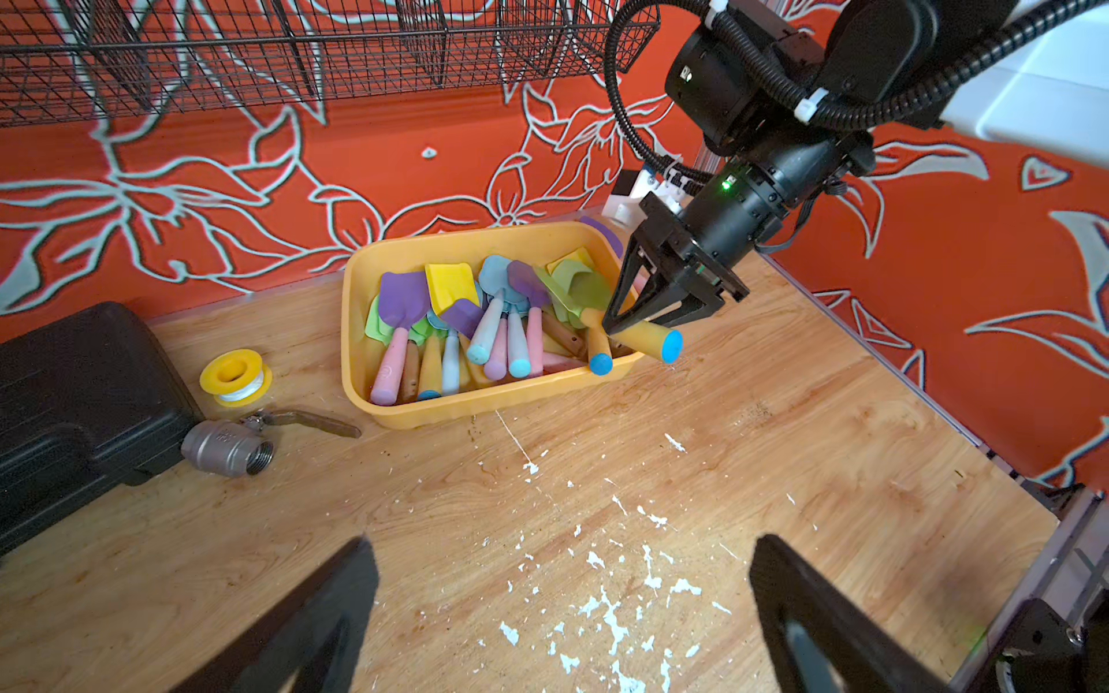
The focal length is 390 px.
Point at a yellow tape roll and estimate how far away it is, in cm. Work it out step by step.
Pixel: (237, 379)
Edges: (219, 356), (253, 402)
Size in pixels = √((253 - 219)² + (402 - 356)²) = 57 px
Actual size ≈ 6.2 cm
Depth = focal length × actual size / size in pixels = 390 × 6.2 / 57 = 42.4 cm
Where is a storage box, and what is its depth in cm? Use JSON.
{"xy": [533, 243], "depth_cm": 57.3}
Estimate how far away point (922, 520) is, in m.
0.449
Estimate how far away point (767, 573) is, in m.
0.088
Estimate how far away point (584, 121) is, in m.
0.646
